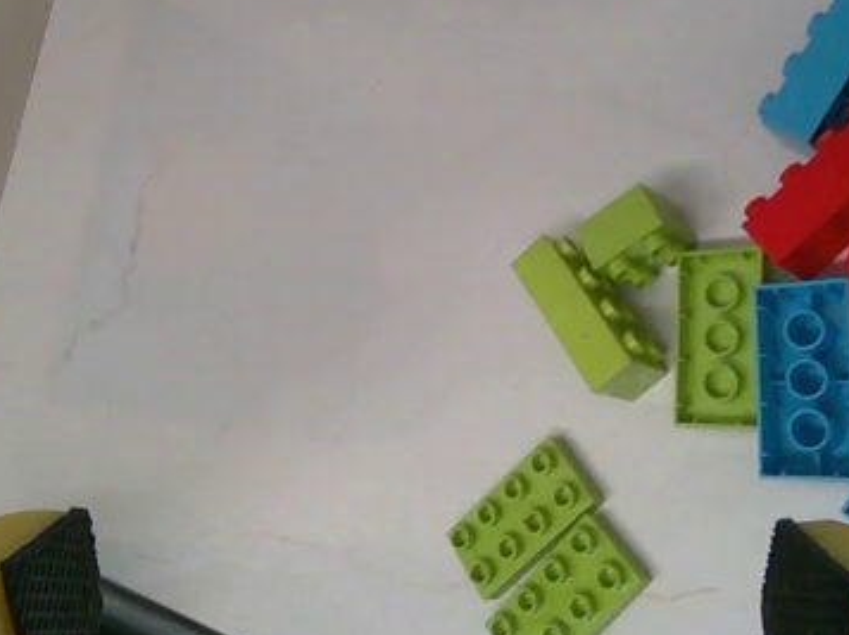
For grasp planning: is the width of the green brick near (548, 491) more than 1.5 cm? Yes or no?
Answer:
yes
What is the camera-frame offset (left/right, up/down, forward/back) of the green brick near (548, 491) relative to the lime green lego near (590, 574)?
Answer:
1.3 cm to the left; 2.5 cm up; 1.9 cm forward
